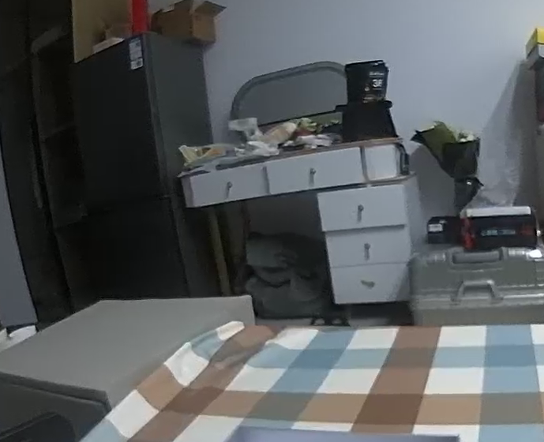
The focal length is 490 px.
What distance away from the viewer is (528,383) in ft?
1.476

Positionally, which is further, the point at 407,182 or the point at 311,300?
the point at 311,300

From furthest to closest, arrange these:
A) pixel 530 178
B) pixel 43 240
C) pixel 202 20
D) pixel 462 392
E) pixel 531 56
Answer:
pixel 43 240
pixel 202 20
pixel 530 178
pixel 531 56
pixel 462 392

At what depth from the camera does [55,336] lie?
0.837 m

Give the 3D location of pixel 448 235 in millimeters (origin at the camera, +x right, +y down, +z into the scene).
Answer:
(608, 41, 1611)

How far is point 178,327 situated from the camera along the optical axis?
0.745m

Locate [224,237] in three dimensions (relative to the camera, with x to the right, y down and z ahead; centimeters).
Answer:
(-23.1, 7.8, 237.4)

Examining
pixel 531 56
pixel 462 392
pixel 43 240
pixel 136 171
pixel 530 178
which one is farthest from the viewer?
pixel 43 240

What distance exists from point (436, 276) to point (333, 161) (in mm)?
601

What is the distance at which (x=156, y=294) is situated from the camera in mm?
2305

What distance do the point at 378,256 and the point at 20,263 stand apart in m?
2.230

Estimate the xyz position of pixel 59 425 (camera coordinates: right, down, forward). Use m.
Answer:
(-0.082, 0.070, 0.158)

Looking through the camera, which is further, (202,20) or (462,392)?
(202,20)

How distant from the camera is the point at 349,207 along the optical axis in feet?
6.103

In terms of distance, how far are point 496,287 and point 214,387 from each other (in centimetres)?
114.3

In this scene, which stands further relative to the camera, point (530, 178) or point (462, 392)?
point (530, 178)

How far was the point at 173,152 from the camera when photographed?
7.307 ft

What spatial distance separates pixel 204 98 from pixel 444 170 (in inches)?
50.94

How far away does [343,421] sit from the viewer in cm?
46.3

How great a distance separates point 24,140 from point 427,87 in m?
2.231

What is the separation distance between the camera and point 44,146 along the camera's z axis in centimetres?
255.6

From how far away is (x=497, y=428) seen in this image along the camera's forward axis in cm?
38.4

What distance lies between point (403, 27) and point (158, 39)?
44.08 inches
